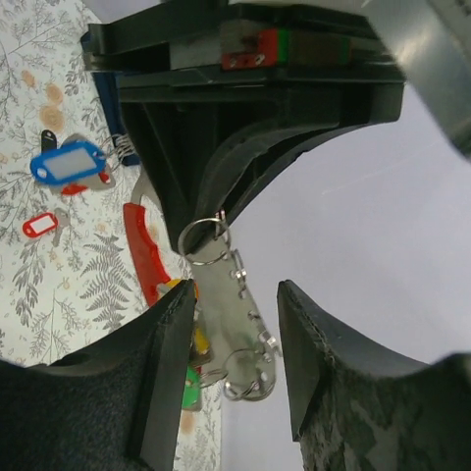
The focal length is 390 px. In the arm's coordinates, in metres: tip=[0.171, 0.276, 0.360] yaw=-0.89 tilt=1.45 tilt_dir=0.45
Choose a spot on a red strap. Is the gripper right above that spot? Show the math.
Red strap: pixel (144, 250)
Spot straight below the gripper: left of the image
Gap right in the image ≈ 0.033 m
Gap up in the image ≈ 0.045 m
Image right, in the arm's axes = (cos(yaw), sin(yaw)) = (cos(-0.89), sin(-0.89)) = (0.629, -0.777)
Image up, in the arm's axes = (-sin(yaw), cos(yaw)) = (0.777, 0.629)
Move = gap right · image right + gap up · image up = 0.033 · (0.629, -0.777) + 0.045 · (0.777, 0.629) = (0.056, 0.003) m
Goal = tip + move = (0.171, 0.276) + (0.056, 0.003) = (0.227, 0.279) m
Distance to move = √(0.056² + 0.003²) = 0.056 m
Lined up (within 0.02 m)? 0.056 ≥ 0.02, so no
